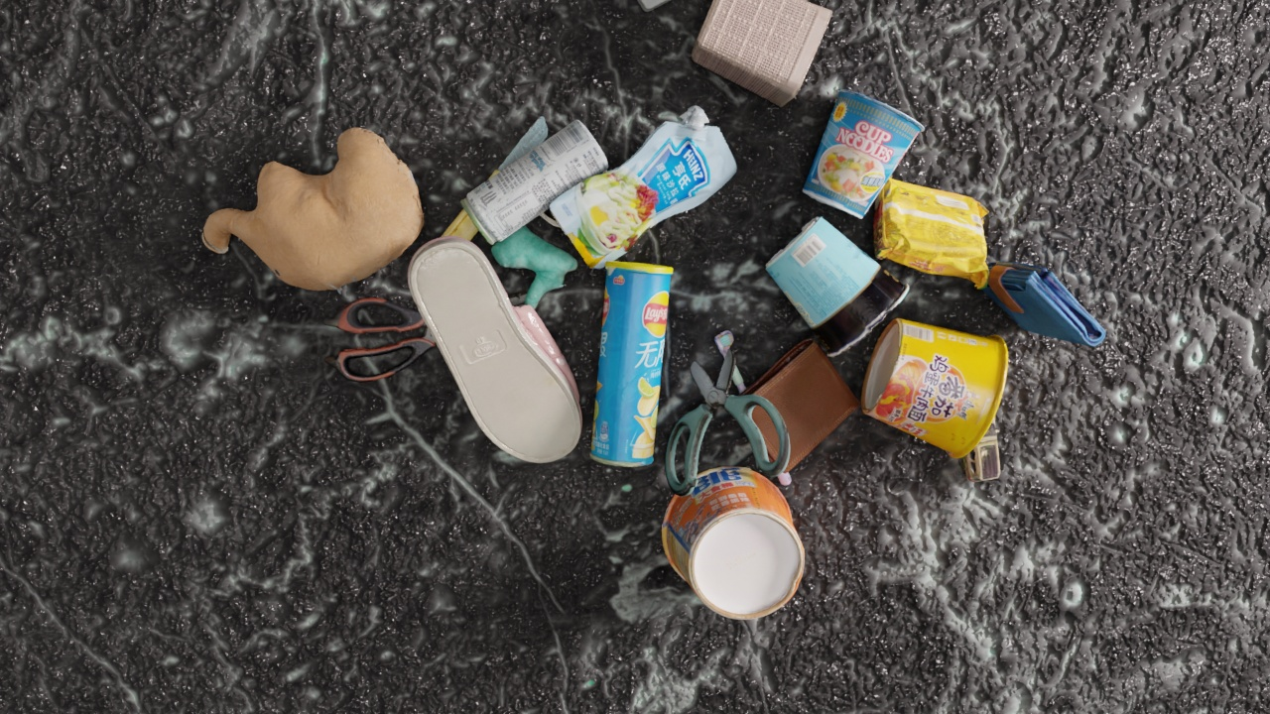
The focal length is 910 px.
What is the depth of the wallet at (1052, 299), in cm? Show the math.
Edge pixels: (998, 262), (1081, 344)
Physical span parallel to the image plane ~ 12.4 cm
Apparent span = sqrt((1081 - 998)**2 + (344 - 262)**2) = 117 px
Distance from the camera = focal length * physical span / apparent span = 910 * 12.4 / 117 = 96.4 cm
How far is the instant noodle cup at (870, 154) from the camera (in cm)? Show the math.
Edge pixels: (883, 102), (839, 209)
Physical span parallel to the image plane ~ 12.0 cm
Apparent span = sqrt((883 - 839)**2 + (209 - 102)**2) = 116 px
Distance from the camera = focal length * physical span / apparent span = 910 * 12.0 / 116 = 94.1 cm
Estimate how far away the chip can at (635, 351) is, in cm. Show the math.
Edge pixels: (639, 263), (623, 467)
Physical span parallel to the image plane ~ 21.6 cm
Apparent span = sqrt((639 - 623)**2 + (467 - 263)**2) = 205 px
Distance from the camera = focal length * physical span / apparent span = 910 * 21.6 / 205 = 95.9 cm
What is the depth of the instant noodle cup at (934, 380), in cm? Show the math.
Edge pixels: (867, 367), (1000, 403)
Physical span parallel to the image plane ~ 14.6 cm
Apparent span = sqrt((1000 - 867)**2 + (403 - 367)**2) = 138 px
Distance from the camera = focal length * physical span / apparent span = 910 * 14.6 / 138 = 96.3 cm
